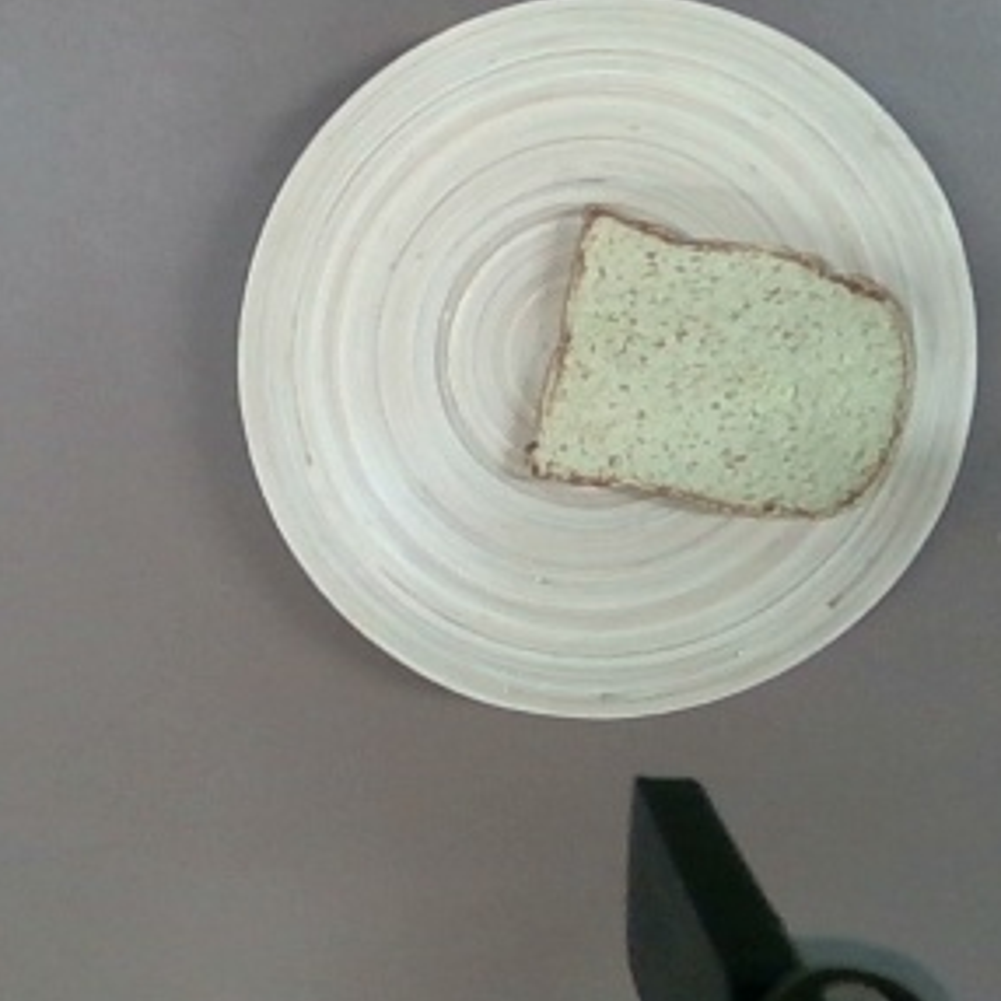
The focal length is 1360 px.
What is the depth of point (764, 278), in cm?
55.5
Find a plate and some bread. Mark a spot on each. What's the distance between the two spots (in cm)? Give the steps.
Plate: at (411, 400), depth ~ 58.7 cm
Bread: at (726, 414), depth ~ 56.2 cm
Difference across the image ~ 12.9 cm
Depth difference = 58.7 - 56.2 = 2.5 cm
Distance = sqrt(difference across the image**2 + depth difference**2) = sqrt(12.9**2 + 2.5**2) = 13.1 cm
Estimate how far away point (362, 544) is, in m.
0.58
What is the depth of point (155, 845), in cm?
62.5
